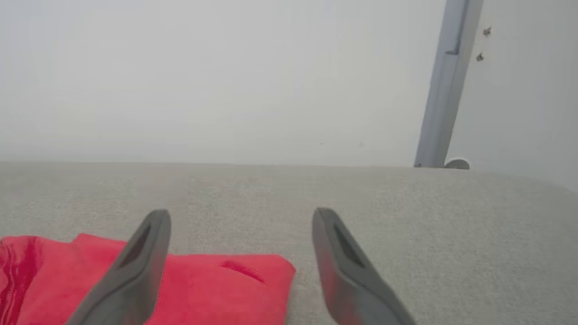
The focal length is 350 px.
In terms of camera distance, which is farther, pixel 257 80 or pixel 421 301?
pixel 257 80

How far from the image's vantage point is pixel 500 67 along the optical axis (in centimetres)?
60.2

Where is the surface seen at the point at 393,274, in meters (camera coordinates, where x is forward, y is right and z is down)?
(0.299, 0.083, 0.090)

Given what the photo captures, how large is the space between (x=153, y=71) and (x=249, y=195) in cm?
32.8

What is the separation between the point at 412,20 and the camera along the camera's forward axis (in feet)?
1.814

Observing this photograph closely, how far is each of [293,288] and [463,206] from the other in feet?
0.688

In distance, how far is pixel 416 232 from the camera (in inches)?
13.70

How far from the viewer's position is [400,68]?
23.30 inches

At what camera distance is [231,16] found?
1.764ft

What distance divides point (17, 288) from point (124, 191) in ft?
0.591

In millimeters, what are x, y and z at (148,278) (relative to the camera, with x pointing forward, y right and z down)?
(78, -33, 27)

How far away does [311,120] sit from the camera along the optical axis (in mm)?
633

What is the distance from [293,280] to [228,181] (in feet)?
0.539

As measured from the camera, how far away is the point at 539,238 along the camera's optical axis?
348 mm

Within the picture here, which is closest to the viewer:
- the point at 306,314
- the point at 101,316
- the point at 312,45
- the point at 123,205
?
the point at 101,316

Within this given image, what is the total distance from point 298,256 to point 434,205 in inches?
6.43

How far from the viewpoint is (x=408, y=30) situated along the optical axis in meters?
0.561

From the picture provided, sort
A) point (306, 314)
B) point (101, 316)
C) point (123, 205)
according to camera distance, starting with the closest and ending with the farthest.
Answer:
point (101, 316), point (306, 314), point (123, 205)

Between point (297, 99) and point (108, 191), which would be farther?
point (297, 99)

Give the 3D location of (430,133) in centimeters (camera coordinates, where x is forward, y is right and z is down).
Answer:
(65.2, 24.3, -5.0)

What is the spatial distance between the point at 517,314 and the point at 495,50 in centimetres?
45.1

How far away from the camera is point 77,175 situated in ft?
1.400

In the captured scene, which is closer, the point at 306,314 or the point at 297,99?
the point at 306,314
